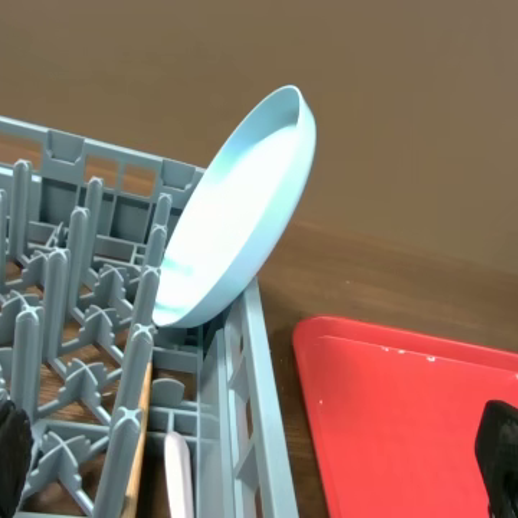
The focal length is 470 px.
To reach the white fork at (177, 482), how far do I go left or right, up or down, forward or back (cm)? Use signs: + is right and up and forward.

-3.9, -13.9, 9.7

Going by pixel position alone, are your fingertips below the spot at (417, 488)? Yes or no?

No

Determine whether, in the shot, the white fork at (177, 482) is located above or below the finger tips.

Below

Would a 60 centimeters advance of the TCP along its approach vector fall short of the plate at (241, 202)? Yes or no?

No

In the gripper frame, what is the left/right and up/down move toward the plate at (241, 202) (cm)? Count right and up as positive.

-0.9, -4.1

